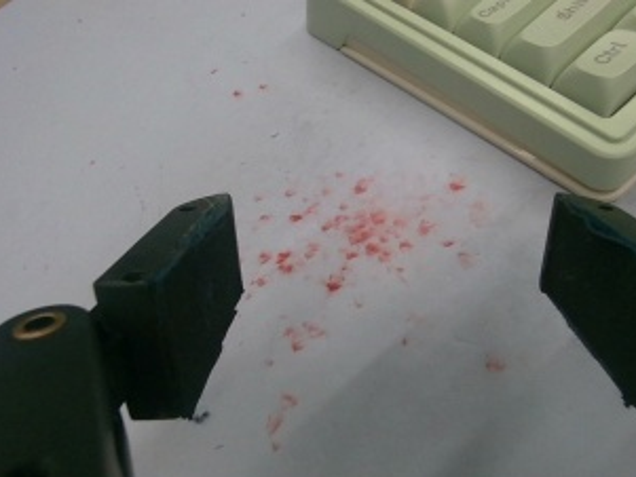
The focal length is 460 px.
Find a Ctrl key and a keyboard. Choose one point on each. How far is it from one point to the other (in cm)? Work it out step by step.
Ctrl key: at (618, 64), depth ≈ 11.7 cm
Keyboard: at (580, 79), depth ≈ 12.0 cm
Difference across the image ≈ 0.9 cm
Depth difference = 12.0 - 11.7 = 0.3 cm
Straight-line distance = √(difference across the image² + depth difference²) = √(0.9² + 0.3²) = 0.9 cm
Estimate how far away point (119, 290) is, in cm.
7.0
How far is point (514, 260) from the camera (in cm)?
13.1
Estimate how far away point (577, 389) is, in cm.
11.1
